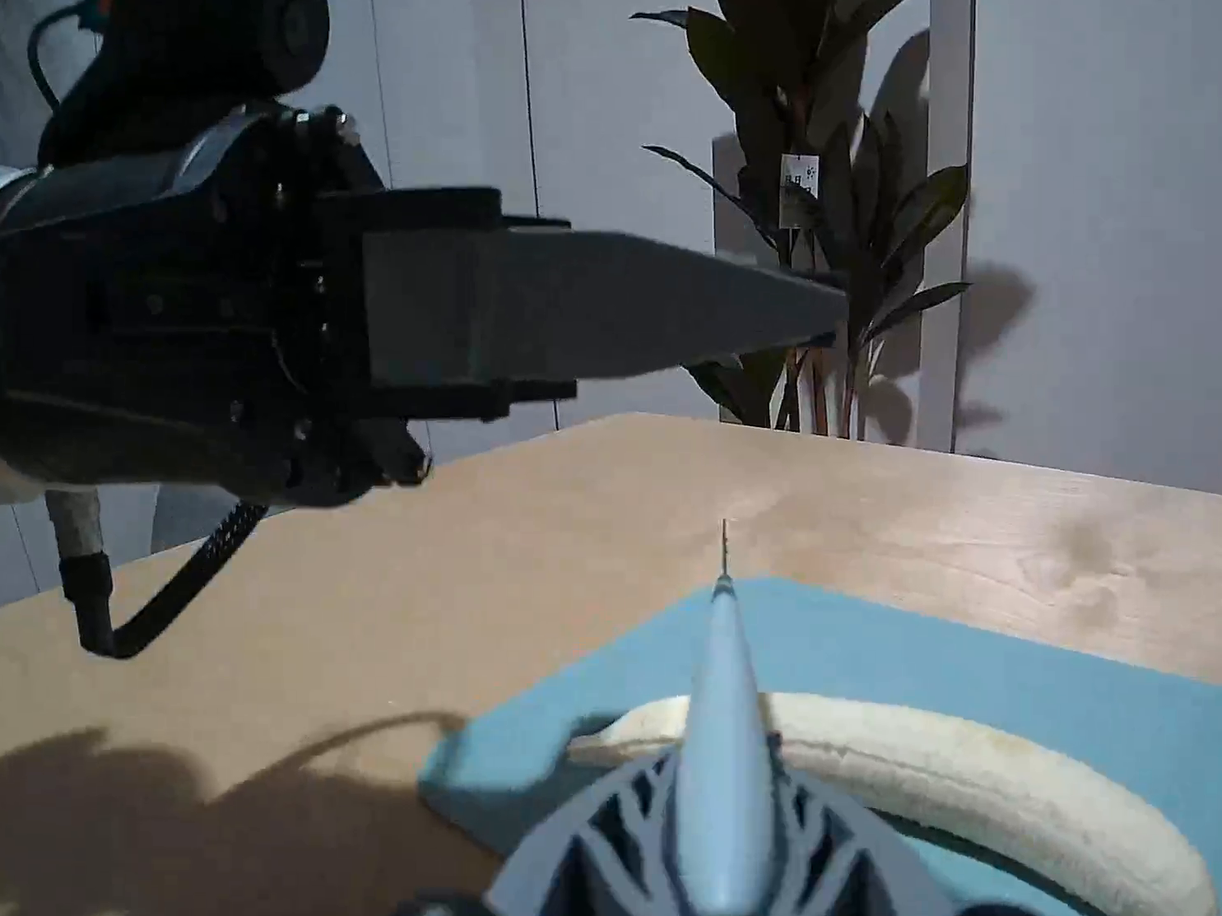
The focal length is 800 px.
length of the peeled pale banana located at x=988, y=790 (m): 0.120
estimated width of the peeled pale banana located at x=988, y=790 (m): 0.029
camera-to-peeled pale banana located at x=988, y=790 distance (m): 0.195
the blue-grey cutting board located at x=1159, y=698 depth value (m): 0.265
